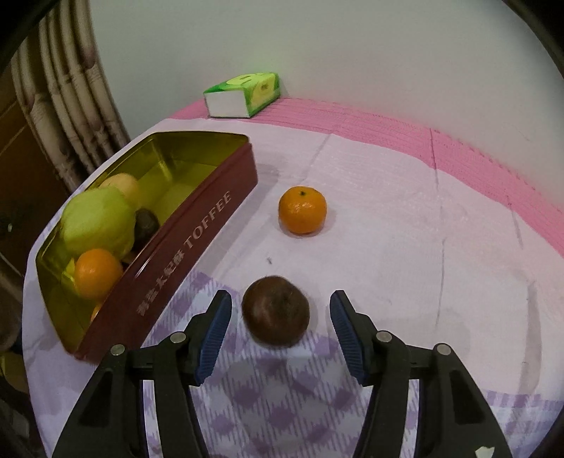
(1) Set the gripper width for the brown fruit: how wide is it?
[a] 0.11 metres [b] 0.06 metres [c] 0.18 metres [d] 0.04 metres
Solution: d
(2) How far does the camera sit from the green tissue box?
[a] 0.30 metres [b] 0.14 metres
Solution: a
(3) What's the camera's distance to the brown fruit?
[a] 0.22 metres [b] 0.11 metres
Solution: b
